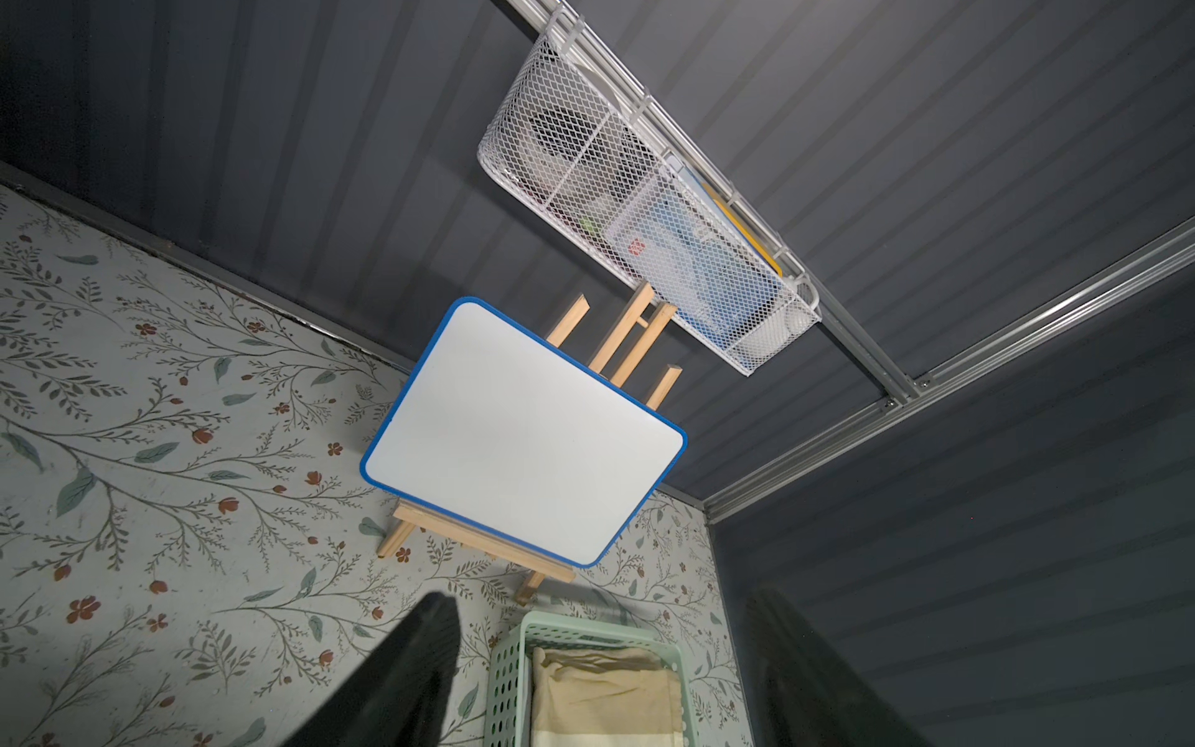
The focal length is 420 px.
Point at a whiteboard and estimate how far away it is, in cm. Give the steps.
Position in the image: (512, 442)
Opposite edges: (408, 380), (629, 521)
Size in pixels = √((629 - 408)² + (521 - 380)²) = 262 px
Physical size ≈ 29.6 cm
Depth = focal length · physical size / size in pixels = 420 · 29.6 / 262 = 47.5 cm
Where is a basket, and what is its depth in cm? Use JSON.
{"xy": [566, 154], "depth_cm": 36.6}
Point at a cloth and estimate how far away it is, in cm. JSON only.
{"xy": [607, 696], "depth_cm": 46.7}
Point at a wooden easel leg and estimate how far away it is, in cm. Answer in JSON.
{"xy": [537, 577], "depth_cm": 52.4}
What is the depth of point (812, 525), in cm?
78.8
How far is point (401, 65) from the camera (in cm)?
39.6
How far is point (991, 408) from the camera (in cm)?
64.9
